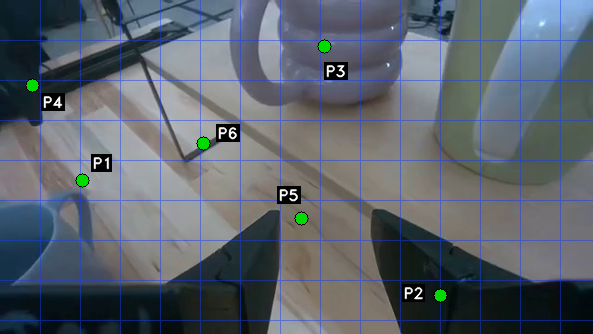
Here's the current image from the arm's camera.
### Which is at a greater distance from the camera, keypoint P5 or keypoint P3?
keypoint P5

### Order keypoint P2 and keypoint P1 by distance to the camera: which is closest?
keypoint P2

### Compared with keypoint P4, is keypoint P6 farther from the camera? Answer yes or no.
yes

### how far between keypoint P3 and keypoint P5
196 mm

